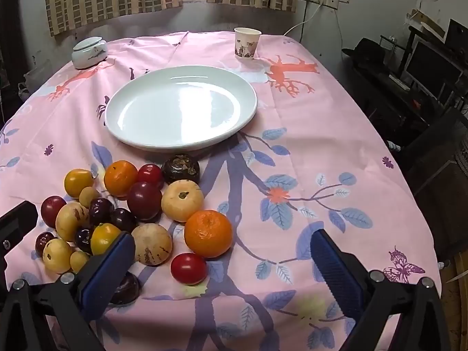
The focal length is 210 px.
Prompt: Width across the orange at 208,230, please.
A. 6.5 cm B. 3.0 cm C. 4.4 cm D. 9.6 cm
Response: C

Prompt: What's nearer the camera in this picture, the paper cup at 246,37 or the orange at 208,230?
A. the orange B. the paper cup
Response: A

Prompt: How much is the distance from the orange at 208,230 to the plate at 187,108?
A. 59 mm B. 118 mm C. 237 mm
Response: C

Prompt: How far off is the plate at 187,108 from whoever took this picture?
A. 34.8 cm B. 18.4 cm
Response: A

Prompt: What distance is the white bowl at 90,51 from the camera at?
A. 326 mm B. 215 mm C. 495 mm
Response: C

